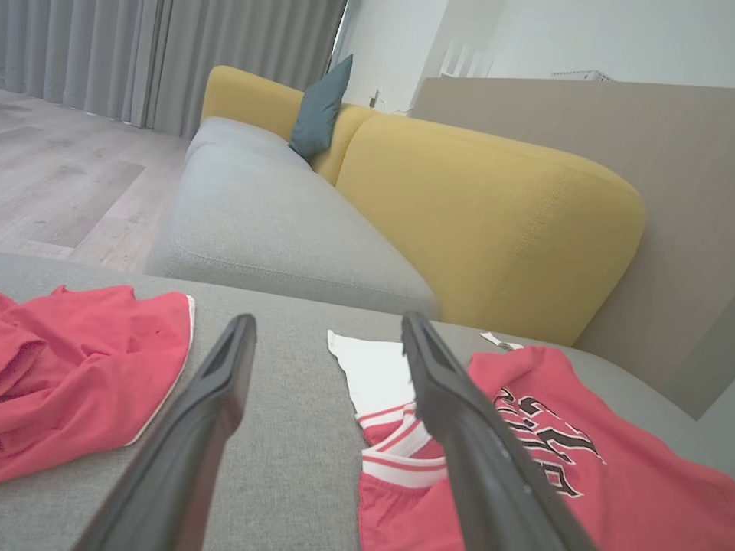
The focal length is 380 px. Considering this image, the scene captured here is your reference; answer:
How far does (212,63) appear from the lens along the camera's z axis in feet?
10.070

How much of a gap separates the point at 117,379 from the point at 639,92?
1142 mm

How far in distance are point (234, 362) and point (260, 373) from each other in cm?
24.3

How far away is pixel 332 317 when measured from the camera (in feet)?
1.525

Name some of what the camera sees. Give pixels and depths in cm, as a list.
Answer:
- jersey (640,475): 37.7 cm

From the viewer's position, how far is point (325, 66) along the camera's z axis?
3.377m

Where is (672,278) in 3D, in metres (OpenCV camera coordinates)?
(0.593, 0.007, 0.775)

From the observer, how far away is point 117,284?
0.372 metres

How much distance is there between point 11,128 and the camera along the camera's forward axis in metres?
1.836

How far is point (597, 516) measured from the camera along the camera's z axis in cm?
27.7

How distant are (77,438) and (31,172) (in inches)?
71.87

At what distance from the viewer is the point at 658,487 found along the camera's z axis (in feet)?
1.212

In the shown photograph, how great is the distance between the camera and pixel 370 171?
135.8 cm

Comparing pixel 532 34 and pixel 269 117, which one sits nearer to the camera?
pixel 532 34

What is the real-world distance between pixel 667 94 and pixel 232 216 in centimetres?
94.8

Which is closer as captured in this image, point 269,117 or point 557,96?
point 557,96

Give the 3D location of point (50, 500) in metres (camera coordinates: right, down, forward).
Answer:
(-0.161, 0.116, 0.165)

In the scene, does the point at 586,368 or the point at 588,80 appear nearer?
the point at 586,368
